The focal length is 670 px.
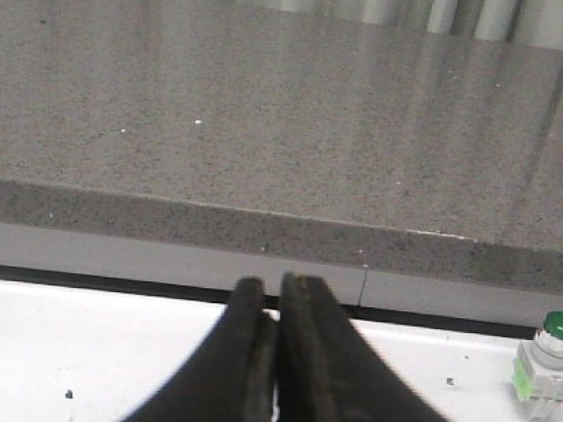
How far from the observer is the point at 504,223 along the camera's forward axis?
553mm

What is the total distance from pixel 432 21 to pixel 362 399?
108.1cm

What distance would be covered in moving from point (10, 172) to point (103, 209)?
0.248ft

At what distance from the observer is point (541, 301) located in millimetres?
566

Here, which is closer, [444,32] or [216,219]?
[216,219]

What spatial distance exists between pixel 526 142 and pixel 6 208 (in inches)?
20.28

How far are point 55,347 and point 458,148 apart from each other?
0.42 metres

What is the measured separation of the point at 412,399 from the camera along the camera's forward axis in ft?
0.27

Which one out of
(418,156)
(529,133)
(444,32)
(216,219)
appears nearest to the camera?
(216,219)

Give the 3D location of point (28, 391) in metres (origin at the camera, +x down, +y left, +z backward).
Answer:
(0.120, 0.170, -0.462)

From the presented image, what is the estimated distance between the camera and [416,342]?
55.9 centimetres

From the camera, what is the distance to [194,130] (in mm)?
627

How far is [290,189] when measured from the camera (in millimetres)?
555

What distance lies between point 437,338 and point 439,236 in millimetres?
96

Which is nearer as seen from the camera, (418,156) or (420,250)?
(420,250)

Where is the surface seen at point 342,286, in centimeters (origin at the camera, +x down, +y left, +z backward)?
(6.3, -5.1, -56.3)

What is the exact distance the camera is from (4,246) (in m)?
0.55

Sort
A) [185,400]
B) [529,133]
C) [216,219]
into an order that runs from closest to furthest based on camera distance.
[185,400]
[216,219]
[529,133]

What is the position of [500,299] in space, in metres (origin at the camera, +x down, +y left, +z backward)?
(0.074, -0.184, -0.567)

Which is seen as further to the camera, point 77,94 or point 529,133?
point 529,133

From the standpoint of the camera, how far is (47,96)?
0.65 m

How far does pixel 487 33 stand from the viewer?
109.2cm

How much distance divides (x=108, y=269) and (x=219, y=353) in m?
0.49
